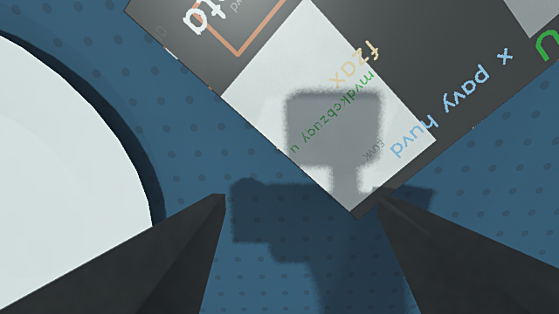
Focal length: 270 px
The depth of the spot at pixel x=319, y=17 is 11.3 cm.
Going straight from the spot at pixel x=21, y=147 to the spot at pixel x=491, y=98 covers 25.1 cm.
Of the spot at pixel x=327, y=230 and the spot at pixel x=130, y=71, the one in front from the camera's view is the spot at pixel x=130, y=71.
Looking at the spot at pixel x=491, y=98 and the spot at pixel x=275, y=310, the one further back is the spot at pixel x=275, y=310.
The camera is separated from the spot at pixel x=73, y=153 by 15.2 cm.
